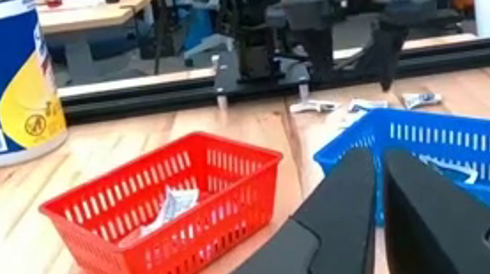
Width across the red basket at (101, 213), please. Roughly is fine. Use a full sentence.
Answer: The real width of the red basket at (101, 213) is roughly 155 mm.
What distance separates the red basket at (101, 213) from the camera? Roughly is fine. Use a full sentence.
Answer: The distance from the camera to the red basket at (101, 213) is 440 mm.
